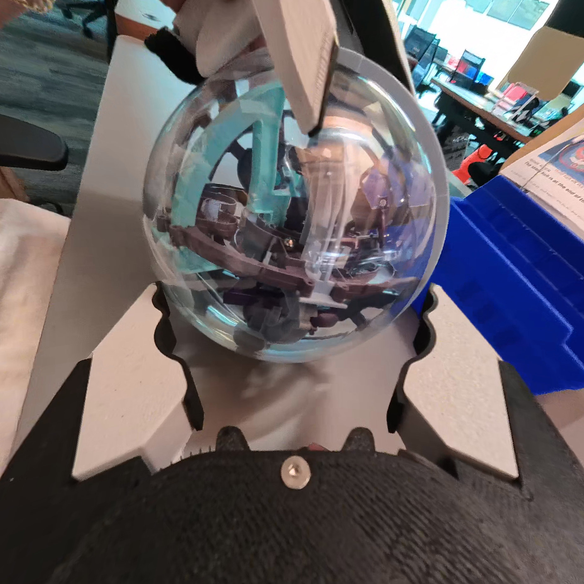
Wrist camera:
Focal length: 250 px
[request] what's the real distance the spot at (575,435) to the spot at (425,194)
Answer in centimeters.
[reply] approximately 32.3 centimeters
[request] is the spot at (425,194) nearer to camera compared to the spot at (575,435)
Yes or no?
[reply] yes
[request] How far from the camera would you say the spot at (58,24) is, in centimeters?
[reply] approximately 224.4 centimeters
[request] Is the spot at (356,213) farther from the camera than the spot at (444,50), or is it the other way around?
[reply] the spot at (444,50)
